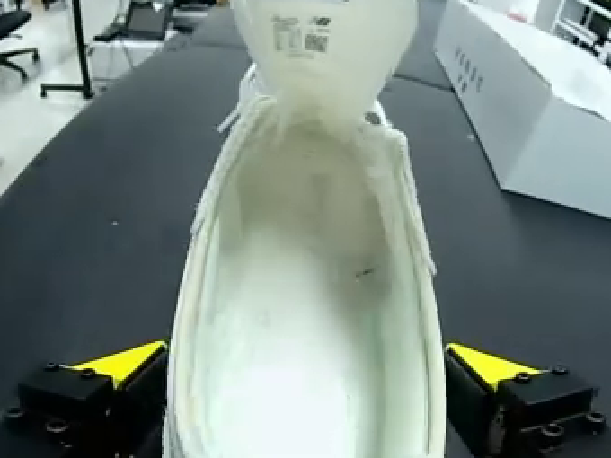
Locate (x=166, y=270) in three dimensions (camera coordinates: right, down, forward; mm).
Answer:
(-78, 23, 203)

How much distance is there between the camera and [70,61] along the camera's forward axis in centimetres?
201.0

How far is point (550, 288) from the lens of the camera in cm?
23.0

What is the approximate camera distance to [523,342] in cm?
19.8

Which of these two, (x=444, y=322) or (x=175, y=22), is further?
(x=175, y=22)

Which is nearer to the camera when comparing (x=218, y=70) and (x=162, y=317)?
(x=162, y=317)

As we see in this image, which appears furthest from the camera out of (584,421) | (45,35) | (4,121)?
(45,35)

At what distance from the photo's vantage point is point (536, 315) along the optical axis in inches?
8.39

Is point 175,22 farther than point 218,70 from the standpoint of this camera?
Yes

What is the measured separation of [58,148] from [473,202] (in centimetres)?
34.3

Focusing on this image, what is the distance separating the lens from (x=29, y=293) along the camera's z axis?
0.17m

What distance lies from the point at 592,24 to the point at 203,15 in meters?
4.44

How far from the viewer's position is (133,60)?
154.7 cm

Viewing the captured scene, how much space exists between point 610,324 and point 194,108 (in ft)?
1.29

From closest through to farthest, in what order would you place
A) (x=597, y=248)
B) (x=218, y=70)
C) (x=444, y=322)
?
(x=444, y=322) < (x=597, y=248) < (x=218, y=70)

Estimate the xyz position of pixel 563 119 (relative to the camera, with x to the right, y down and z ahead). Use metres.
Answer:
(0.205, -0.085, 0.243)

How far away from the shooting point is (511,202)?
293 millimetres

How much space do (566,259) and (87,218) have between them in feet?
1.16

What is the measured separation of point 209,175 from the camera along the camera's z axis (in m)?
0.26

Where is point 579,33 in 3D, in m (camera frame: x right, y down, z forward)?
(3.082, -2.174, 3.026)

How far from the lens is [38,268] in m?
0.19

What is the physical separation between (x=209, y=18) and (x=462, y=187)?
1.529 feet

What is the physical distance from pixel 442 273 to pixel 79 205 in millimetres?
243
